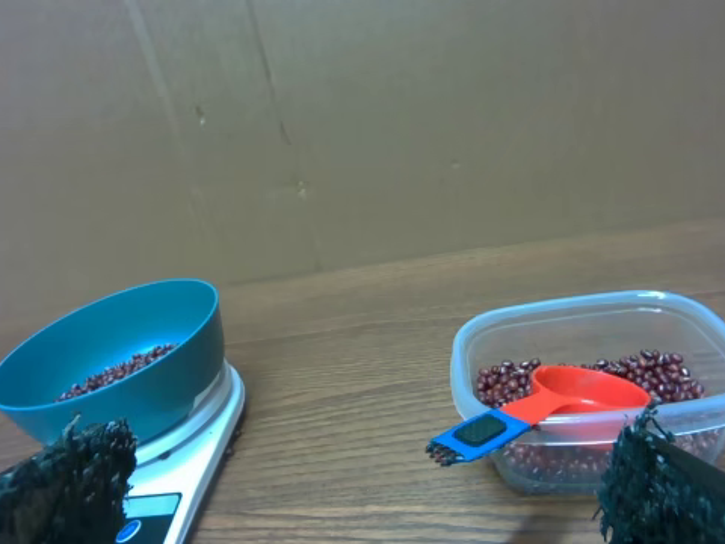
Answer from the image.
> Quick one: depth of the beans at pixel 509,377 (cm)? Round it. Spell it out.
thirty-three centimetres
> The spot at pixel 455,493 — depth (cm)? Round it. Spell it out.
thirty centimetres
> how far away is the spot at pixel 189,212 from the camera in this shot
(Unit: cm) Round it. Spell it out.
sixty-six centimetres
> Between the spot at pixel 215,269 and the spot at pixel 579,135, what's closest to the camera?
the spot at pixel 579,135
> If I drew a straight line from the spot at pixel 215,269 to the beans at pixel 509,377, how long would it be (cm)? Round it. Spell it out.
forty-eight centimetres
> i need the depth for the spot at pixel 506,513
(Unit: cm) Round it. Spell it out.
twenty-eight centimetres
